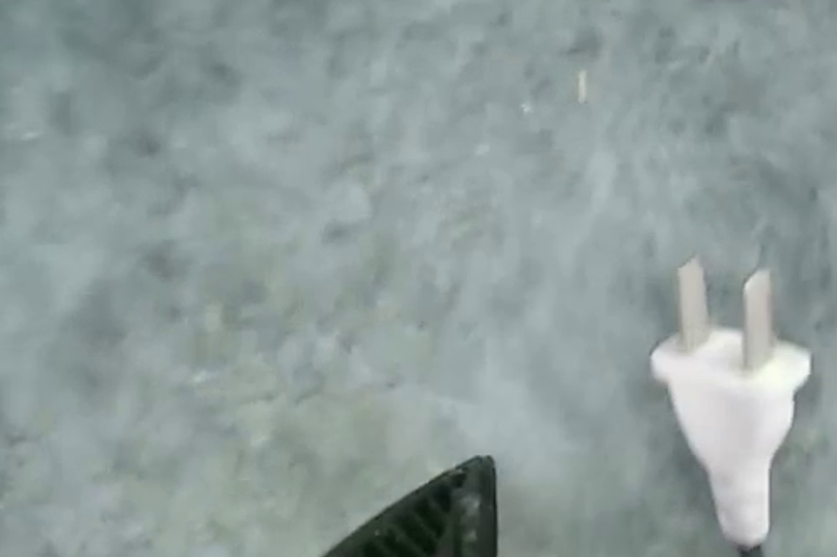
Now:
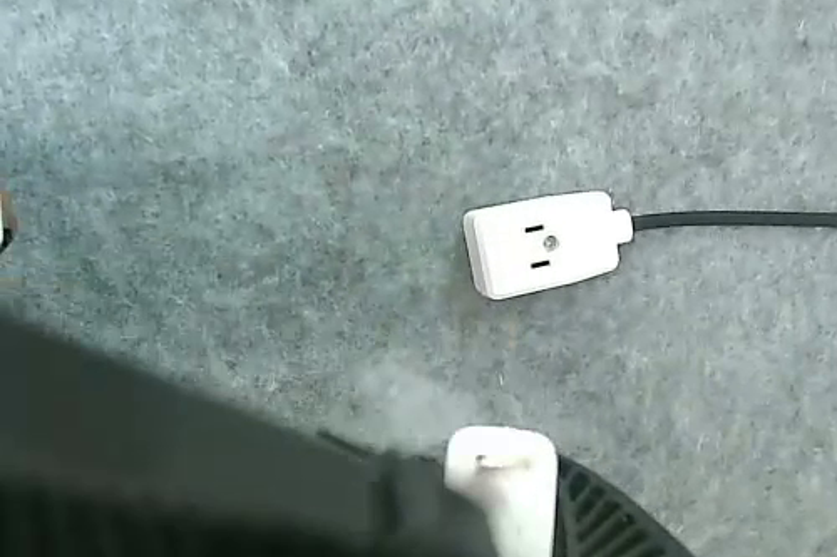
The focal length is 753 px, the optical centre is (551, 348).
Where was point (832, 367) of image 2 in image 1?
out of view
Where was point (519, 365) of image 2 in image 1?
[621, 39]
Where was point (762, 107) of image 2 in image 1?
out of view
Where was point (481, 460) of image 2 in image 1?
moved
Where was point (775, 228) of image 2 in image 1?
out of view
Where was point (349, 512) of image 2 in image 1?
on the gripper
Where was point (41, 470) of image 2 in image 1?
on the gripper
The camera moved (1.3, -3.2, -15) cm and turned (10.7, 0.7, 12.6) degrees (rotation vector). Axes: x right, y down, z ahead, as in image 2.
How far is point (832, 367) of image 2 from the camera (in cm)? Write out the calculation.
Match in image 1: out of view, so can't triangulate
Estimated depth ~ 29.6 cm
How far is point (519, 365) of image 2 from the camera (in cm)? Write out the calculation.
Match in image 1: (621, 39)
Lens distortion: small
Corrected for the turn = (621, 39) rotated by (-10.7, -0.7, -12.6) degrees = (558, 186)
Disparity in y = 186 - 365 = -179 px
Pixels from centre = 186 - 348 = -162 px
Depth = (focal length * move down - pixels from centre * move ahead) / disparity = (753 * (-3.2) - (-162) * (-15)) / (-179) = (-2409.6 - 2430) / (-179) = -4839.6 / (-179) = 27.0 cm
